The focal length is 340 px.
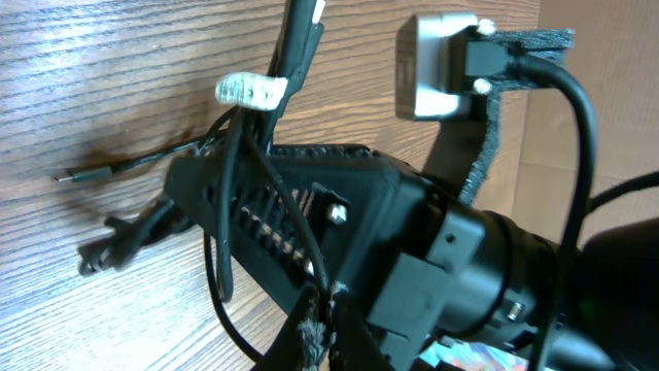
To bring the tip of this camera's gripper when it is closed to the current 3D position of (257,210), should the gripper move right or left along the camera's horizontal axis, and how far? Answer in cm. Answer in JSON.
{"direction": "left", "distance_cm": 2.6}

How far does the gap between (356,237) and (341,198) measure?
1.4 centimetres

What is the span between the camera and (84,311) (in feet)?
0.760

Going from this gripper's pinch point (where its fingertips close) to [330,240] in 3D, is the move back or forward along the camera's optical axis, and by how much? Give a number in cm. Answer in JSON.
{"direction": "forward", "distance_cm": 1.8}

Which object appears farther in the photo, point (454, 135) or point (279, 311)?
point (279, 311)

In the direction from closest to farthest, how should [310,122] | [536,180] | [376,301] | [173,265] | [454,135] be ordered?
1. [376,301]
2. [454,135]
3. [173,265]
4. [310,122]
5. [536,180]

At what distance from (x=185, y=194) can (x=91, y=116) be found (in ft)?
0.443

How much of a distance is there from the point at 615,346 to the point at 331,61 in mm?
300

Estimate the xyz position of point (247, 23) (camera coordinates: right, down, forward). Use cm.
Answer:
(-6.6, -13.0, 26.6)

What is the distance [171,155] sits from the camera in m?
0.249

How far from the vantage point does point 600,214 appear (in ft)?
2.373

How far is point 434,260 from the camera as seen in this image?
4.06 inches

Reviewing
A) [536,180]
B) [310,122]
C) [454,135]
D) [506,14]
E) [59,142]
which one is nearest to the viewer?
[454,135]

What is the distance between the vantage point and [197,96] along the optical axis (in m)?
0.252

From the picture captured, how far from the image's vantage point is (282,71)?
4.60 inches

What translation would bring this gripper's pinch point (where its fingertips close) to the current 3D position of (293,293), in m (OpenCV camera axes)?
(-0.012, 0.004, 0.024)

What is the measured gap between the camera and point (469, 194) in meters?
0.131

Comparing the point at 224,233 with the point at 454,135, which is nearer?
the point at 224,233

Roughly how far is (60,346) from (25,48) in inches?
7.53

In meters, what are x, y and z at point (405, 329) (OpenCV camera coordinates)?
(0.024, 0.046, 0.108)

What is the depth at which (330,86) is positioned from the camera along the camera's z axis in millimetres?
340

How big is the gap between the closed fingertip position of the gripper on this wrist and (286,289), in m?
0.029

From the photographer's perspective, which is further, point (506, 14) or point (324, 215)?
point (506, 14)

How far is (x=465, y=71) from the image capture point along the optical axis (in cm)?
11.9

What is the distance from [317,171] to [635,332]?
0.381 ft

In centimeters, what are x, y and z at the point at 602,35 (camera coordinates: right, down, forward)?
(52.4, -29.0, 63.7)
